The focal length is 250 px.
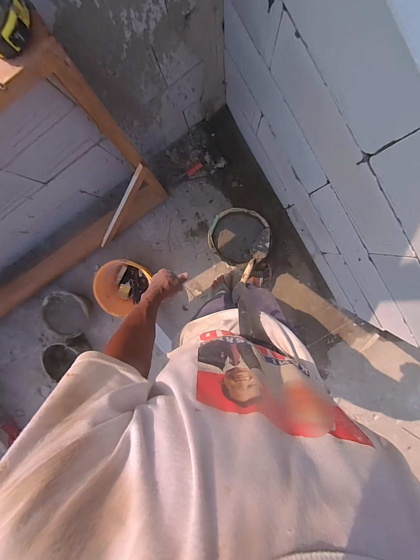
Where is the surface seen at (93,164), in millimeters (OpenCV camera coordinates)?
(-483, -480, 1044)

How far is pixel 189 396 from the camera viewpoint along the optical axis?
24.4 centimetres

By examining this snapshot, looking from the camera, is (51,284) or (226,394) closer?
(226,394)

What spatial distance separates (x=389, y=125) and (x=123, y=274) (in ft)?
3.96

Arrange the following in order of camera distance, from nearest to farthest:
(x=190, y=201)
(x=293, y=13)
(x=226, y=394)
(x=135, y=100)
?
(x=226, y=394) → (x=293, y=13) → (x=135, y=100) → (x=190, y=201)

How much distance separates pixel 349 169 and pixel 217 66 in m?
0.72

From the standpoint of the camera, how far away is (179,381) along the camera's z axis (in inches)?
10.76

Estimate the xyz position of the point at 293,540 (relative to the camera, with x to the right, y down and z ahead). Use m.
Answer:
(0.050, 0.157, 0.151)

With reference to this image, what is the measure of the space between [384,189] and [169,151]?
1.04 m

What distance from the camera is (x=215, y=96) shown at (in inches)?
43.05

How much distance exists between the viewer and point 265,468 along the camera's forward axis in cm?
18.8

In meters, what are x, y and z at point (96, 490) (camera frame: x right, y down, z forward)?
(-0.075, 0.139, 0.166)

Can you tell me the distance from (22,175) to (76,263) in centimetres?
60.5

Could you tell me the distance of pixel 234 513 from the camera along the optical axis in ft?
0.52

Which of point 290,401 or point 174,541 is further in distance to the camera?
point 290,401

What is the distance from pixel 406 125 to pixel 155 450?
0.56 meters

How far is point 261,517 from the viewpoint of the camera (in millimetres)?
157

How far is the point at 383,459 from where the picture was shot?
23.0cm

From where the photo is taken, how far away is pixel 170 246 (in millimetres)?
1379

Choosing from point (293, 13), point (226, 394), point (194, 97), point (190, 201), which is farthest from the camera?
point (190, 201)

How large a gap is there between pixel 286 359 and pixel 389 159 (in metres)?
0.43

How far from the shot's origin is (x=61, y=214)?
126.4 centimetres

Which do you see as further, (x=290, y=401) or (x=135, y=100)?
(x=135, y=100)
